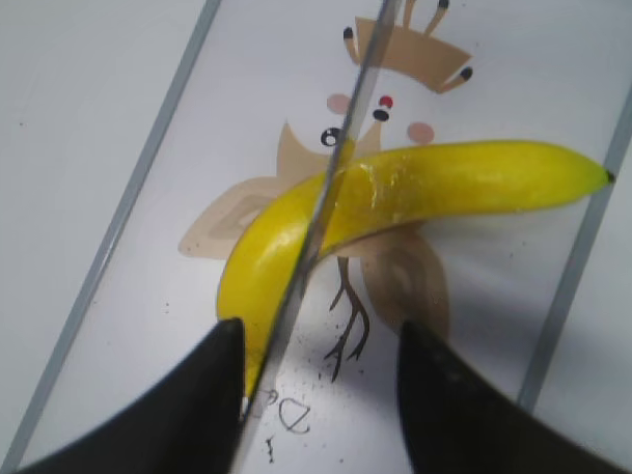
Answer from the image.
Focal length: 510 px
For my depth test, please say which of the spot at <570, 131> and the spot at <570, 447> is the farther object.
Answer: Seen from the camera, of the spot at <570, 131> and the spot at <570, 447> the further one is the spot at <570, 131>.
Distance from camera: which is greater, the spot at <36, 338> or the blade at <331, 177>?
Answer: Looking at the spot at <36, 338> and the blade at <331, 177>, the one further back is the spot at <36, 338>.
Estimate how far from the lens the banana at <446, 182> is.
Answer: The range from the camera to the banana at <446, 182> is 21.0 cm.
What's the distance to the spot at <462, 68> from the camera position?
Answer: The distance between the camera and the spot at <462, 68> comes out to 23.9 cm.
